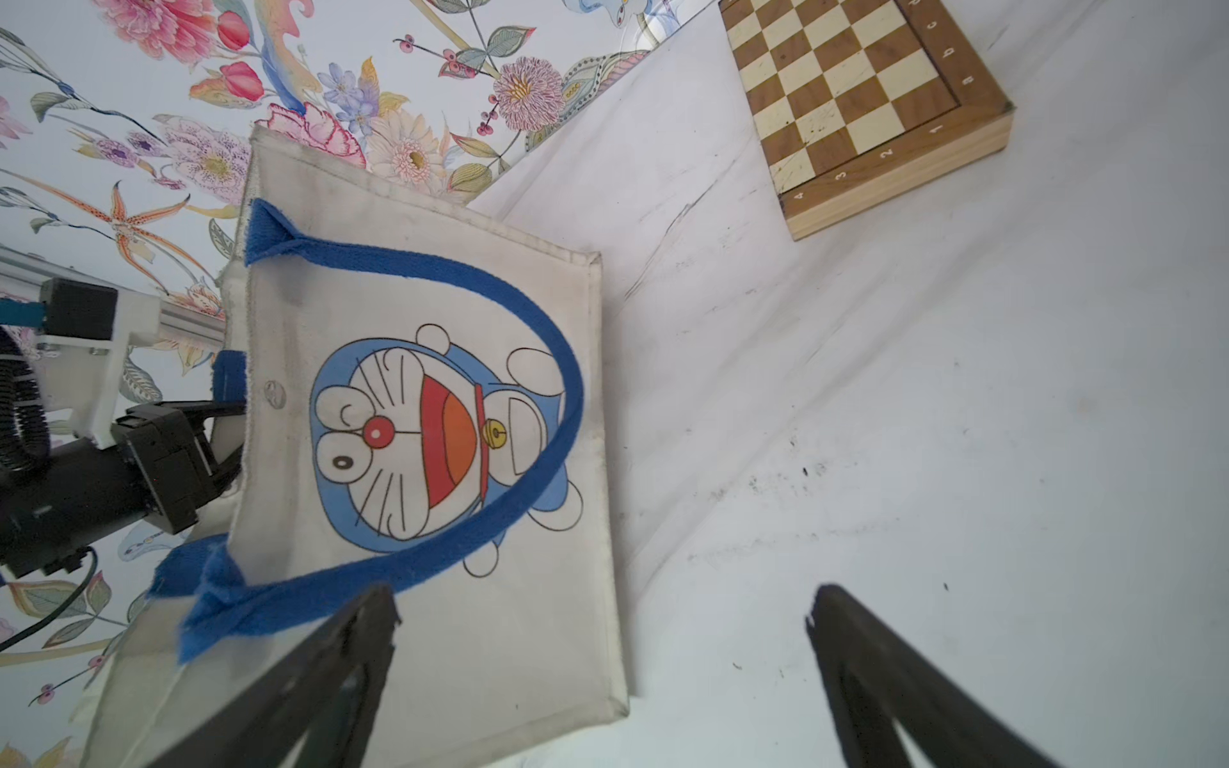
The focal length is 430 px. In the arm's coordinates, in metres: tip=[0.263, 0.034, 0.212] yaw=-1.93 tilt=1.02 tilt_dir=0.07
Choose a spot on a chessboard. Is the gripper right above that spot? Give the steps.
Chessboard: at (877, 100)
Going straight down, the gripper lands at: (799, 592)
Error right in the image: about 0.103 m
Error up in the image: about 0.270 m
Image right, in the arm's axes = (cos(yaw), sin(yaw)) = (cos(-1.93), sin(-1.93)) = (-0.352, -0.936)
Image up, in the arm's axes = (-sin(yaw), cos(yaw)) = (0.936, -0.352)
Move = error right * image right + error up * image up = 0.103 * (-0.352, -0.936) + 0.270 * (0.936, -0.352) = (0.216, -0.191) m
Goal = tip + move = (0.263, 0.034) + (0.216, -0.191) = (0.479, -0.157) m
Length of the move = sqrt(0.216^2 + (-0.191)^2) = 0.288 m
Lined up (within 0.02 m)? 0.288 >= 0.02, so no
